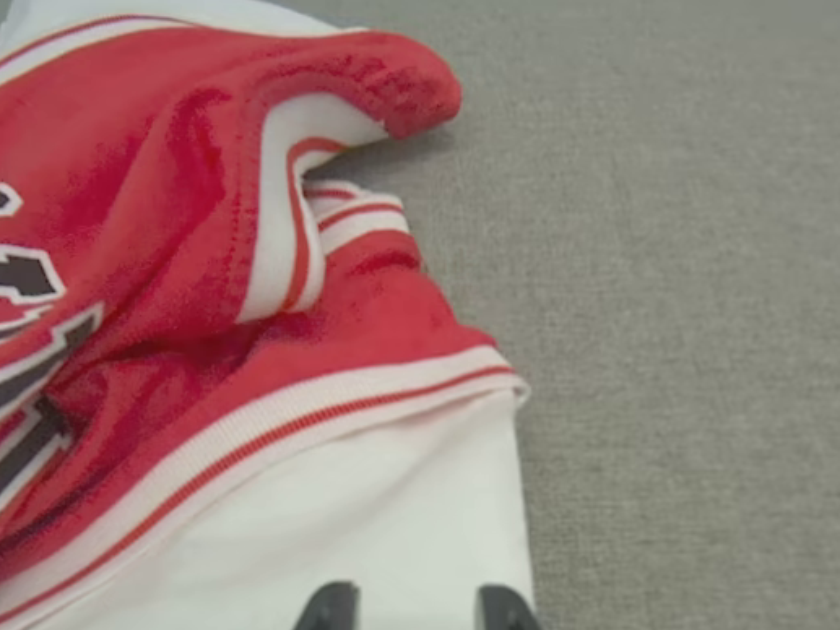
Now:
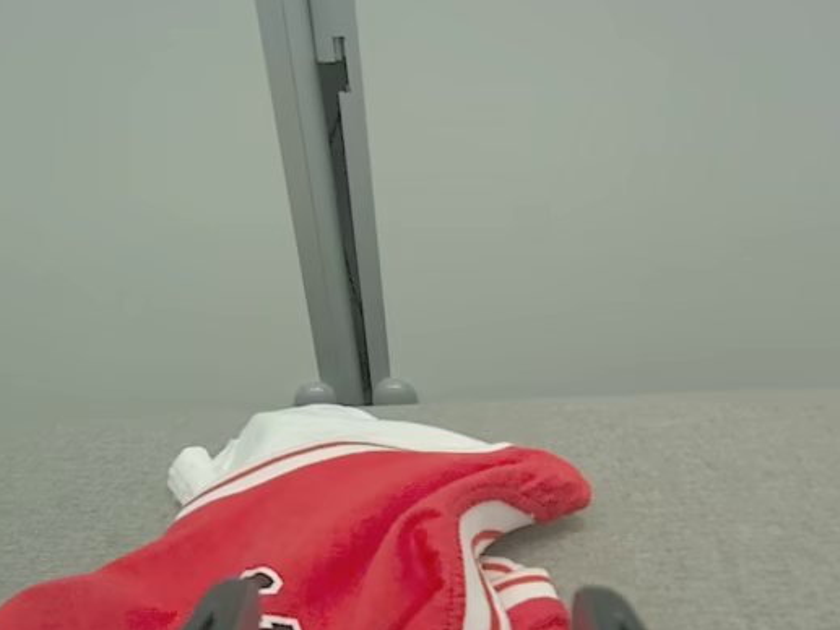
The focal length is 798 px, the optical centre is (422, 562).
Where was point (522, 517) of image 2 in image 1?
[368, 123]
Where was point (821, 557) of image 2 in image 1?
[727, 186]
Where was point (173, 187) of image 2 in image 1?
out of view
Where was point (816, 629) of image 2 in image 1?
[707, 272]
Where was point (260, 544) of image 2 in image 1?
[13, 156]
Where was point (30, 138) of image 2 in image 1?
out of view
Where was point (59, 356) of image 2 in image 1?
out of view
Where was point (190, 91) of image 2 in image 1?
out of view
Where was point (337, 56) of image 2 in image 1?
out of view
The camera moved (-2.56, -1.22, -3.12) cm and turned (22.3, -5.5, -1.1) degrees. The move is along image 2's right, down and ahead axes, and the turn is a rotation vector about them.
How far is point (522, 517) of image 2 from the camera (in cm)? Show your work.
Match in image 1: (368, 123)
Lens distortion: small
Without the rotation = (368, 123) rotated by (-22.3, 5.5, 1.1) degrees = (452, 471)
Disparity in x = 452 - 522 = -70 px
Pixels from centre = 452 - 422 = 30 px
Depth = (focal length × move right - pixels from centre × move ahead) / disparity = (798 × (-2.56) - 30 × (-3.12)) / (-70) = (-2042.88 - (-93.6)) / (-70) = -1949.28 / (-70) = 27.8 cm
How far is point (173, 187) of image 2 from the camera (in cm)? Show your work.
Match in image 1: out of view, so can't triangulate
Depth by eye ≈ 60.4 cm
